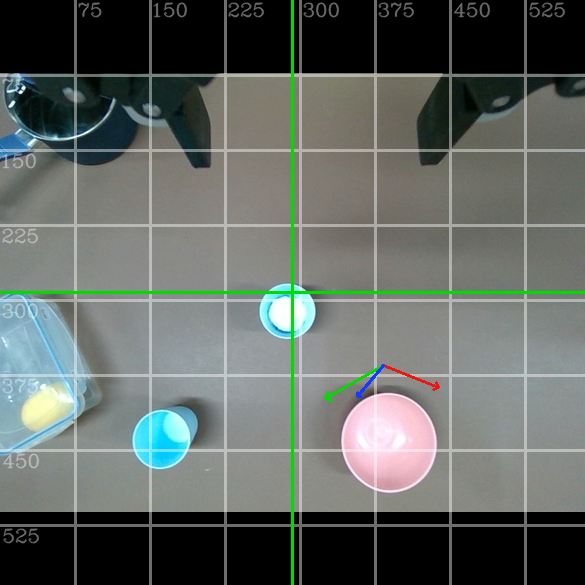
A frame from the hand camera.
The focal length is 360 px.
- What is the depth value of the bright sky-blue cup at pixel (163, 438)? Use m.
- 0.526 m
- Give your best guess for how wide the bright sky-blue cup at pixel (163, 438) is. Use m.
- 0.081 m
